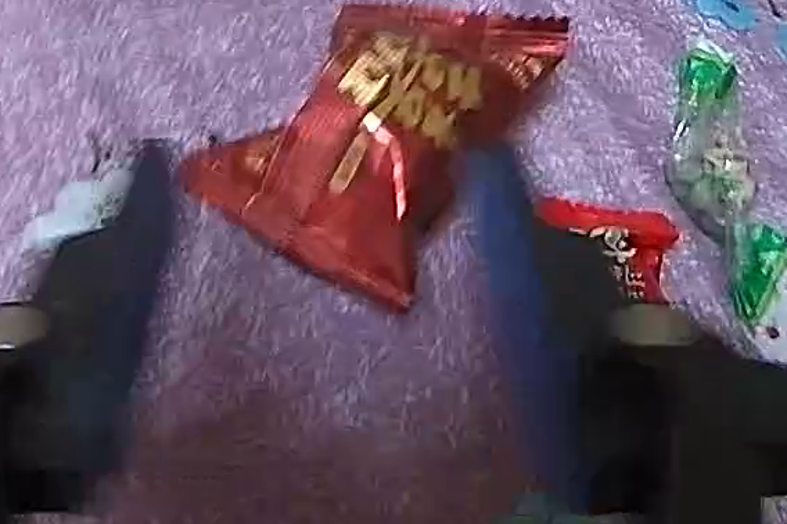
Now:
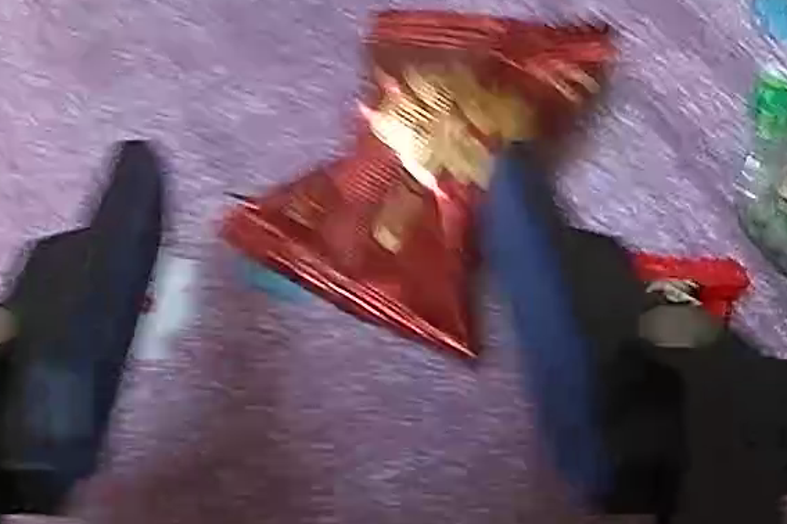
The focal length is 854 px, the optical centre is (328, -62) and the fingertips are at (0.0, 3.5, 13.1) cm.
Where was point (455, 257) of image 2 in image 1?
[403, 204]
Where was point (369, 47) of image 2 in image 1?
[339, 19]
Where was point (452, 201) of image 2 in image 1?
[403, 152]
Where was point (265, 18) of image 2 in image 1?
out of view
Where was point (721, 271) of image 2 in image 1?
[650, 223]
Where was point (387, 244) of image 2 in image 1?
[341, 188]
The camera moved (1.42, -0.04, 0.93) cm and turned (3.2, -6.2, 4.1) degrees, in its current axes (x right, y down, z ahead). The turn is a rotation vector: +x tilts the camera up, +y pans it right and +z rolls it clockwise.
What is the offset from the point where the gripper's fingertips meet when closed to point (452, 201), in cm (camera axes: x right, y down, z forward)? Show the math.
Same point in image 1: (403, 152)
Lens distortion: small
With the camera's turn undone = (403, 152) rotated by (-3.2, 6.2, -4.1) degrees = (517, 198)
Parallax in x = 517 − 452 = 65 px
Pixels from centre = 517 − 328 = 189 px
Depth = (focal length × move right − pixels from centre × move ahead) / parallax = (854 × 1.42 − 189 × 0.93) / 65 = (1212.68 − 175.77) / 65 = 1036.91 / 65 = 16.0 cm
Right of the camera ≈ 2.4 cm
Down from the camera ≈ 5.2 cm
Offset = (right, down, depth) − fingertips = (2.4, 5.2, 16.0) − (0.0, 3.5, 13.1) = (2.4, 1.7, 2.9) cm
Between the fingers? no
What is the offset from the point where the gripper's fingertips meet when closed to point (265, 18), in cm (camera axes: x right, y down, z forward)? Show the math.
Same point in image 1: out of view, so can't triangulate
Estimated depth ≈ 18.8 cm
Right of the camera = (x − centre x) × depth / focal length = (265 − 328) × 18.8 / 854 = -1.4 cm
Down from the camera = (y − centre y) × depth / focal length = (18 − (-62)) × 18.8 / 854 = 1.8 cm
Offset = (right, down, depth) − fingertips = (-1.4, 1.8, 18.8) − (0.0, 3.5, 13.1) = (-1.4, -1.7, 5.7) cm
Between the fingers? no
